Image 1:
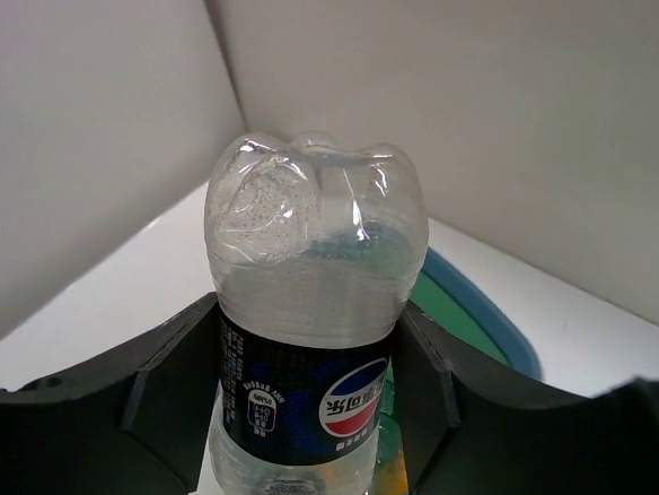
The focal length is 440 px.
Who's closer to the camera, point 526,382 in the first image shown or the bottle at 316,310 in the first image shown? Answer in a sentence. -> Of point 526,382 in the first image shown and the bottle at 316,310 in the first image shown, the one in front from the camera's view is point 526,382 in the first image shown.
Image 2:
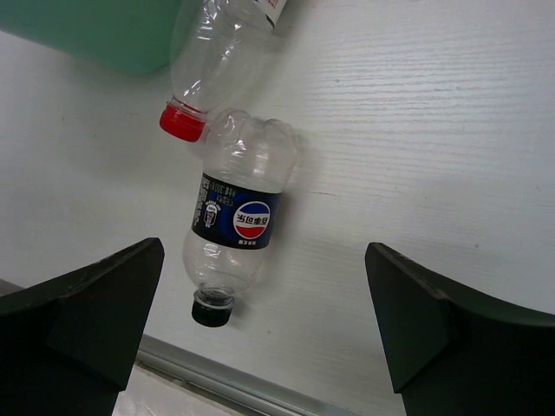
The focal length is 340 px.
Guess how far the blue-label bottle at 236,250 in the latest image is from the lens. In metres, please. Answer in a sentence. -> The blue-label bottle at 236,250 in the latest image appears at a camera distance of 0.224 m.
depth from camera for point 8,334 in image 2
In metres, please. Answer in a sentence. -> Looking through the camera, point 8,334 in image 2 is about 0.066 m away.
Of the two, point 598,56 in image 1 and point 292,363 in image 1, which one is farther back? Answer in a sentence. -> Ranking point 598,56 in image 1 and point 292,363 in image 1 by depth, the farther comes out as point 598,56 in image 1.
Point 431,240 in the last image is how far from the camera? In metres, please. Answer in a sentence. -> Point 431,240 in the last image lies at roughly 0.219 m from the camera.
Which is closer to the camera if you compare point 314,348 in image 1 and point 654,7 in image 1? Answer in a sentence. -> Between point 314,348 in image 1 and point 654,7 in image 1, the one that comes first in depth is point 314,348 in image 1.
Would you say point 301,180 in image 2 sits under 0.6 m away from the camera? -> Yes.
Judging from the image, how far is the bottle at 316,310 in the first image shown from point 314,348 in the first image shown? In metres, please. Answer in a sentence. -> Measured point to point, the bottle at 316,310 in the first image shown and point 314,348 in the first image shown are 0.011 m apart.
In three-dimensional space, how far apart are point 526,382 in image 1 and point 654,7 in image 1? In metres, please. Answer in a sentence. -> As the crow flies, point 526,382 in image 1 to point 654,7 in image 1 is 0.431 m.
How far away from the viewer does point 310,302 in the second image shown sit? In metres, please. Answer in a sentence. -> Point 310,302 in the second image shown has a depth from the camera of 0.255 m.
